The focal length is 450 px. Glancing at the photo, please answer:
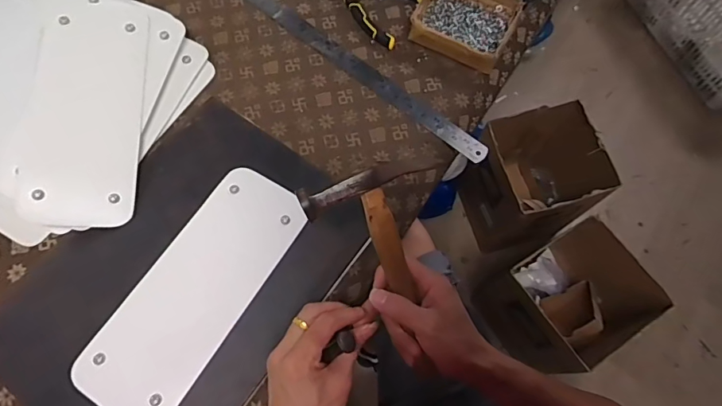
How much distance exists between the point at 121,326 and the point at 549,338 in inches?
31.36

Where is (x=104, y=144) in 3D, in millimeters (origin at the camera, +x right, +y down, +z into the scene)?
(-313, -71, 550)

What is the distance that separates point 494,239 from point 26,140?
1055 mm

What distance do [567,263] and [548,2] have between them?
0.675 m

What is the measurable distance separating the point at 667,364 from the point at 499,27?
108.8cm

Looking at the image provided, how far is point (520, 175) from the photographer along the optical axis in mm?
1301

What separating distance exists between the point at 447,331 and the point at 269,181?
0.282m

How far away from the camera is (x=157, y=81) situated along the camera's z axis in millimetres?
598

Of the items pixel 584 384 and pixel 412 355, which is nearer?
pixel 412 355

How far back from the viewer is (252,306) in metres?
0.505

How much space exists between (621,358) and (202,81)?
1256 mm

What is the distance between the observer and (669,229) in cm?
134.9

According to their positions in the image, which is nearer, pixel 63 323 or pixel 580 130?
pixel 63 323

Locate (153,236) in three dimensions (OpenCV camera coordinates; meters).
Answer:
(-0.254, 0.040, 0.550)

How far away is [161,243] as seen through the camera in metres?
0.548

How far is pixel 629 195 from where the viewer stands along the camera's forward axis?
1.367 metres

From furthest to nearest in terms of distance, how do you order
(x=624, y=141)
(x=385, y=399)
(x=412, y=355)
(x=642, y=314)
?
1. (x=624, y=141)
2. (x=642, y=314)
3. (x=385, y=399)
4. (x=412, y=355)

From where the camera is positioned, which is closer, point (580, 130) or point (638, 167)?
point (580, 130)

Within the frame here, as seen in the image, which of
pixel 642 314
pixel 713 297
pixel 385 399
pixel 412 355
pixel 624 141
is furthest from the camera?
pixel 624 141

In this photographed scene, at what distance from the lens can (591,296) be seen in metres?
1.057

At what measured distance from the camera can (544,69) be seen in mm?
1488

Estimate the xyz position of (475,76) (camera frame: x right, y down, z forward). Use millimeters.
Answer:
(164, -181, 644)

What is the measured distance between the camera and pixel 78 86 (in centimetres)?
55.7
